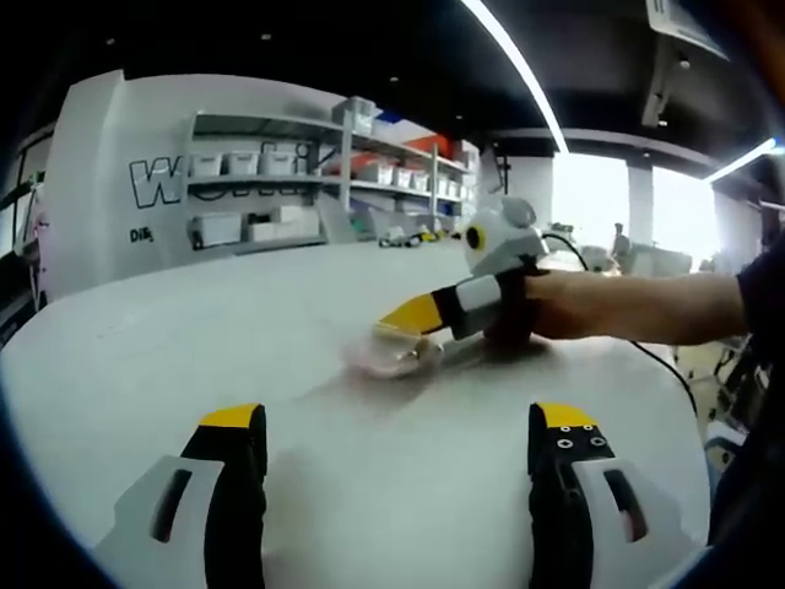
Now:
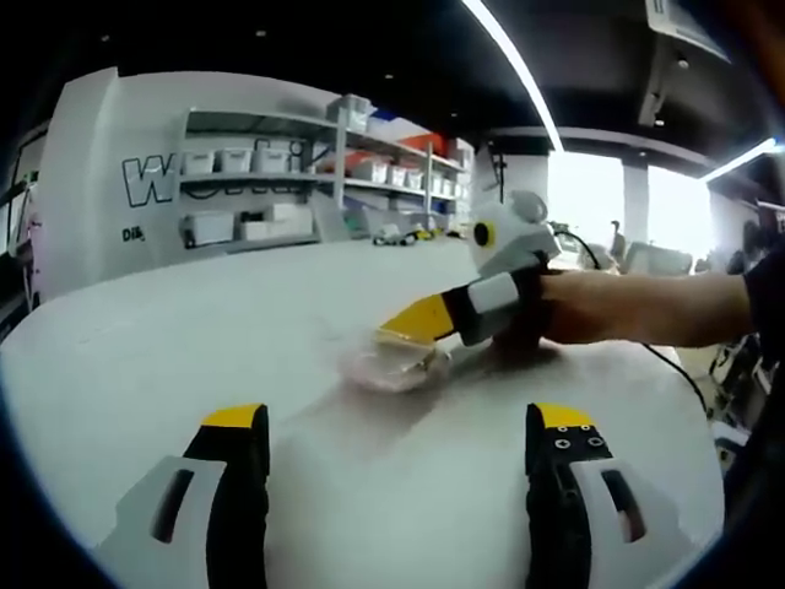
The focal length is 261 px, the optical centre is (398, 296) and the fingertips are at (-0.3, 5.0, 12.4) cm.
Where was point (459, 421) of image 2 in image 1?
[454, 408]
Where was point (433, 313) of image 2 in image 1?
[424, 310]
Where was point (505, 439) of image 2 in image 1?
[496, 425]
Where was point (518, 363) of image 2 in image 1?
[506, 356]
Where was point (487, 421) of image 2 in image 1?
[480, 408]
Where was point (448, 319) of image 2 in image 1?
[437, 315]
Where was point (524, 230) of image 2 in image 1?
[512, 234]
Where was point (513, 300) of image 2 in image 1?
[496, 299]
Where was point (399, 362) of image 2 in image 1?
[394, 351]
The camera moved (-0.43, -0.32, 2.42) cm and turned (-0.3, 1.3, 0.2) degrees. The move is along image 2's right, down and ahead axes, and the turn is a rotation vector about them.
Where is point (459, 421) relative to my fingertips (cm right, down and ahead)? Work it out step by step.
Match in image 1: (454, 408)
Lens distortion: too large to triangulate
Estimated depth ≈ 16.1 cm
Right of the camera ≈ 4.2 cm
Down from the camera ≈ 8.6 cm
Offset = (right, down, depth) − fingertips = (4.2, 8.6, 16.1) − (-0.3, 5.0, 12.4) = (4.5, 3.6, 3.7) cm
Between the fingers? no
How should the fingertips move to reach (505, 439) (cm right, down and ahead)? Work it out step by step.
Match in image 1: (496, 425)
Lens distortion: too large to triangulate
Estimated depth ≈ 14.0 cm
Right of the camera ≈ 7.0 cm
Down from the camera ≈ 9.3 cm
Offset = (right, down, depth) − fingertips = (7.0, 9.3, 14.0) − (-0.3, 5.0, 12.4) = (7.3, 4.3, 1.6) cm
Between the fingers? no
